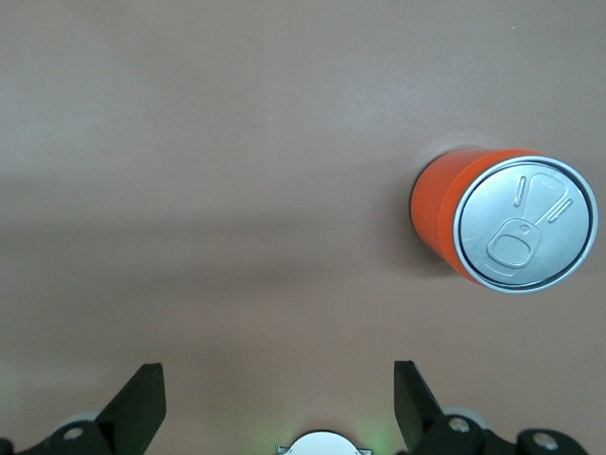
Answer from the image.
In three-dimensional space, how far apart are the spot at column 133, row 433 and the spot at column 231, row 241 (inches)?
22.3in

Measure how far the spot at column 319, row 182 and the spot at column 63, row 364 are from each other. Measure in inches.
24.2in

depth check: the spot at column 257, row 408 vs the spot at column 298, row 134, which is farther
the spot at column 257, row 408

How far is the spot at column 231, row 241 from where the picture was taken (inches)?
27.1in

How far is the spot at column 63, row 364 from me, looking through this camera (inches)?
30.0in

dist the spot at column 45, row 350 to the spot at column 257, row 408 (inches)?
16.8in

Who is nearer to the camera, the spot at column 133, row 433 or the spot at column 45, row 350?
the spot at column 133, row 433

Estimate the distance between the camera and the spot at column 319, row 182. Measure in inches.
25.8in

